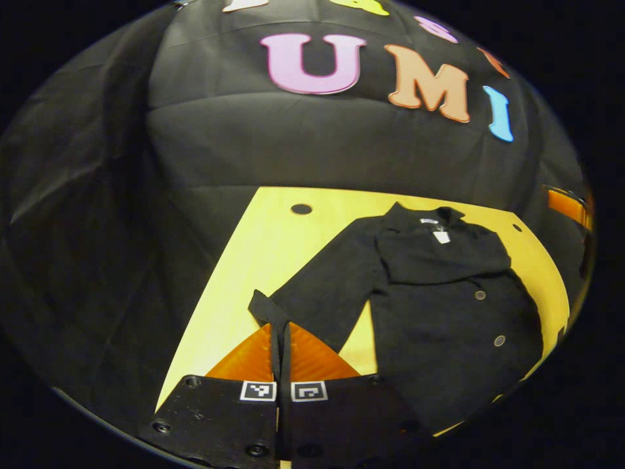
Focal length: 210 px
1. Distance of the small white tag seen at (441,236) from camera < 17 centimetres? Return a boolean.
false
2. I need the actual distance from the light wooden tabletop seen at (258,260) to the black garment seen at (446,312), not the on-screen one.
roughly 32.4 centimetres
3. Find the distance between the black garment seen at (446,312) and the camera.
The camera is 24.2 centimetres from the black garment seen at (446,312).
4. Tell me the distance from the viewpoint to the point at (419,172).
It's roughly 59.4 centimetres from the lens.
